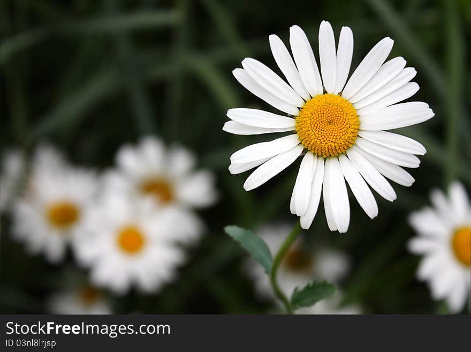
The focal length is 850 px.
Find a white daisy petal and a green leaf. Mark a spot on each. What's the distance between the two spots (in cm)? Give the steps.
White daisy petal: at (396, 116), depth ≈ 19.9 cm
Green leaf: at (252, 245), depth ≈ 21.5 cm
Difference across the image ≈ 4.6 cm
Depth difference = 21.5 - 19.9 = 1.6 cm
Total distance = √(difference across the image² + depth difference²) = √(4.6² + 1.6²) = 4.9 cm
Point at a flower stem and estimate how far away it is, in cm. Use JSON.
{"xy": [277, 264], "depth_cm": 21.5}
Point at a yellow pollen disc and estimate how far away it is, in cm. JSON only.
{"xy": [327, 125], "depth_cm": 19.8}
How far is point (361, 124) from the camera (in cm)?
20.3
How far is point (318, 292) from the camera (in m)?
0.218
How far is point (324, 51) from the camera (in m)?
0.200
